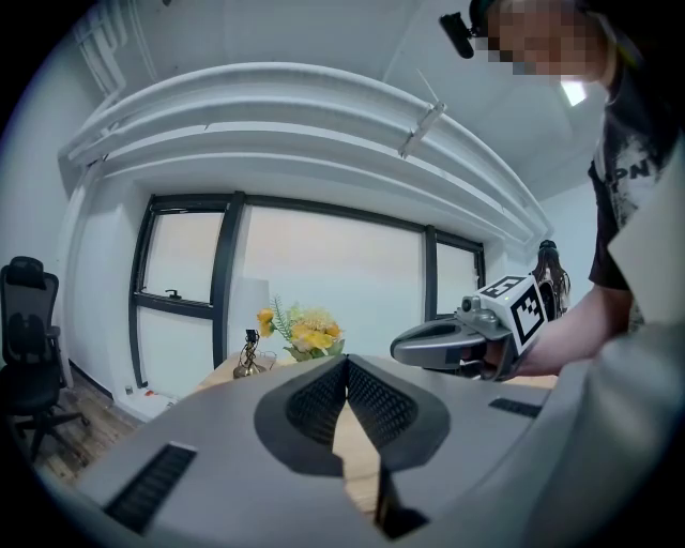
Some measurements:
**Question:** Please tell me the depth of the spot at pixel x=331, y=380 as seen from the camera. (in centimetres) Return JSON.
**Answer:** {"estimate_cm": 8.7}

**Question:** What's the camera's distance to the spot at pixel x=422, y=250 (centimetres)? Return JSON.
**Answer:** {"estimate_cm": 141.4}

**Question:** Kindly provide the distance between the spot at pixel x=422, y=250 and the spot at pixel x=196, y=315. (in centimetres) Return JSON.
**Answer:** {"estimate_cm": 191.6}

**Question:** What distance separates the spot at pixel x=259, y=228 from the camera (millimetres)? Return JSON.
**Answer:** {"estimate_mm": 1107}

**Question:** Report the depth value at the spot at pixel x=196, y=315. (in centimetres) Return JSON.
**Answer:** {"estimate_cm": 88.9}

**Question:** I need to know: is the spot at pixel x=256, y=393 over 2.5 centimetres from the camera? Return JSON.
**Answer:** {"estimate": true}

